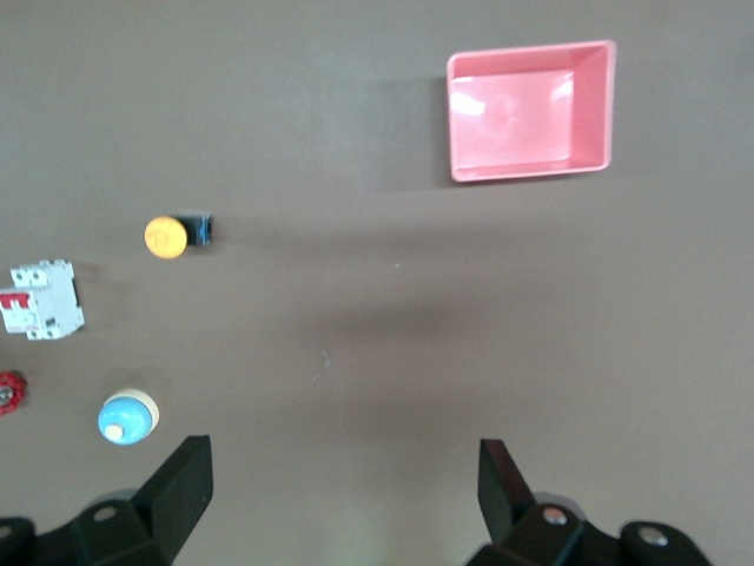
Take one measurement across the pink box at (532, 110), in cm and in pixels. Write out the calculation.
Physical size ≈ 15.3 cm
Opposite edges: (449, 118), (611, 104)
Apparent size = √((611 - 449)² + (118 - 104)²) = 163 px
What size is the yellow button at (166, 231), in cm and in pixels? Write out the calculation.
Physical size ≈ 4.0 cm
Opposite edges: (166, 216), (166, 258)
Apparent size = 258 - 216 = 42 px
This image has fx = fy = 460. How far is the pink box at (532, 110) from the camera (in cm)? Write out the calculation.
Depth = focal length × physical size / apparent size = 460 × 15.3 / 163 = 43.2 cm
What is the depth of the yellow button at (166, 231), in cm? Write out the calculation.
Depth = focal length × physical size / apparent size = 460 × 4.0 / 42 = 43.8 cm
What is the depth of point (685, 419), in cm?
56.8
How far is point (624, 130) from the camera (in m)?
0.481
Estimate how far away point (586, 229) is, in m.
0.507
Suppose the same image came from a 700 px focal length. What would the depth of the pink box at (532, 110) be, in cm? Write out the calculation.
Depth = focal length × physical size / apparent size = 700 × 15.3 / 163 = 65.7 cm
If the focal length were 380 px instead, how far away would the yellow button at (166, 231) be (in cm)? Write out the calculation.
Depth = focal length × physical size / apparent size = 380 × 4.0 / 42 = 36.2 cm
